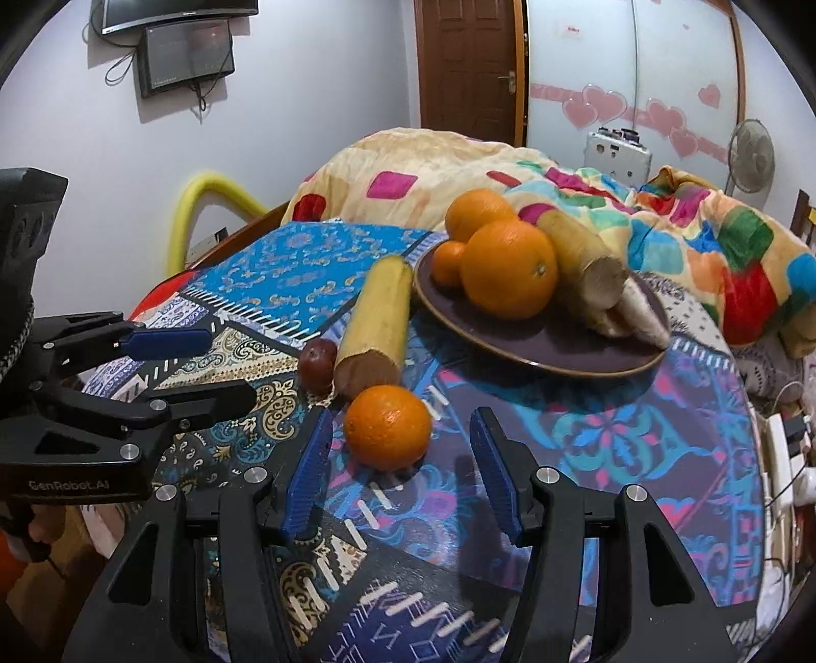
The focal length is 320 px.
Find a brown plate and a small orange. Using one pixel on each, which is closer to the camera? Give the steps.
Brown plate: pixel (551, 341), depth ≈ 17.7 cm
Small orange: pixel (386, 424), depth ≈ 11.7 cm
Comparison: 11.7 < 17.7
Closer: small orange
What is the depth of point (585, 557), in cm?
8.8
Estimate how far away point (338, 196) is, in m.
0.638
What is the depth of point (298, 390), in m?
0.168
